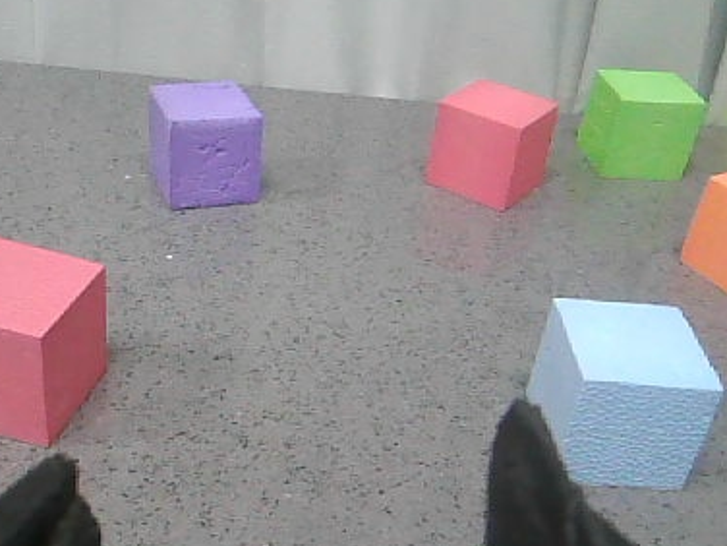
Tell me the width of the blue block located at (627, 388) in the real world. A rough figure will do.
Something like 89 mm.
